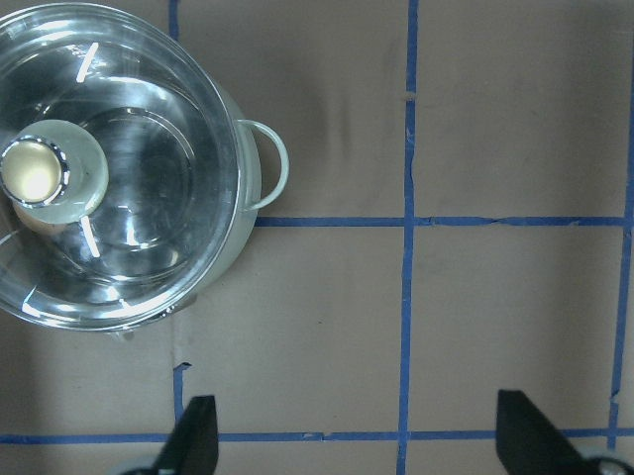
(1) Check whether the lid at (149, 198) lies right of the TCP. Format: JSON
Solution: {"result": false}
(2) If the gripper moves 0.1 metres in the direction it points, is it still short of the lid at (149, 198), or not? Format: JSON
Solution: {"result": true}
